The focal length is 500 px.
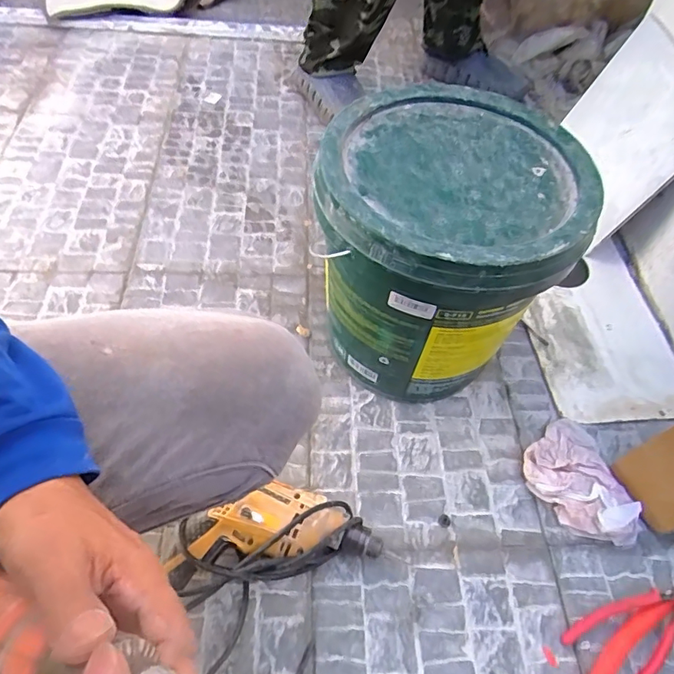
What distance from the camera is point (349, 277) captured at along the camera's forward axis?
0.578m

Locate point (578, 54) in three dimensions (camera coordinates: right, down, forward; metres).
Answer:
(0.600, -0.703, 1.250)

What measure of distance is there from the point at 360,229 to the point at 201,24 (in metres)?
1.166

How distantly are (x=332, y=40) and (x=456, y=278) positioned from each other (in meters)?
0.843

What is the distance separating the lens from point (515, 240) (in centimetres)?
49.3

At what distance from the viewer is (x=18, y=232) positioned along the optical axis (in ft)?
2.899

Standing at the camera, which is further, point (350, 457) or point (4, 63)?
point (4, 63)

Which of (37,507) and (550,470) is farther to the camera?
(550,470)

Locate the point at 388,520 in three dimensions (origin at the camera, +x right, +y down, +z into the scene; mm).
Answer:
(66, 236, 646)

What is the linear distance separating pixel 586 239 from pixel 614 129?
0.575 metres

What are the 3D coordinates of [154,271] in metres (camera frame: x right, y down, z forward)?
(-0.309, -0.111, 0.854)

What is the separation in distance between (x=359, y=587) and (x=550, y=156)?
1.819 ft

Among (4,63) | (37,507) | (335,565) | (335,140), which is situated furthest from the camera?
(4,63)

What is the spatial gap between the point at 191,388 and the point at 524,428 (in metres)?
0.547

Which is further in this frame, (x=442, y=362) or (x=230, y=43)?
(x=230, y=43)

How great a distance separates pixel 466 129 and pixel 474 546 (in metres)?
0.515

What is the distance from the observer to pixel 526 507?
667 millimetres

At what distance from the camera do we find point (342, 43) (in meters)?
1.048

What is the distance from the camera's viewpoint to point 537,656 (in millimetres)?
572

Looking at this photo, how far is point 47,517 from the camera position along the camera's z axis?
0.245 m

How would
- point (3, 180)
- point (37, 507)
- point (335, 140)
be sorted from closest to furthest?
point (37, 507) → point (335, 140) → point (3, 180)

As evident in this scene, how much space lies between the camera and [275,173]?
3.356 feet

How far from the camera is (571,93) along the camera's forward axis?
125.1cm
